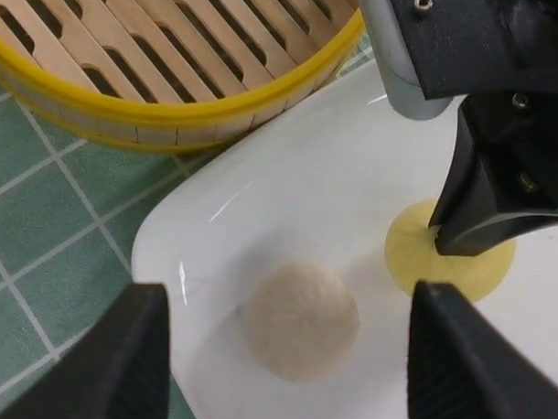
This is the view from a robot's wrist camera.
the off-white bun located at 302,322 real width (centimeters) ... 5
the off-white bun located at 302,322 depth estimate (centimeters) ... 36
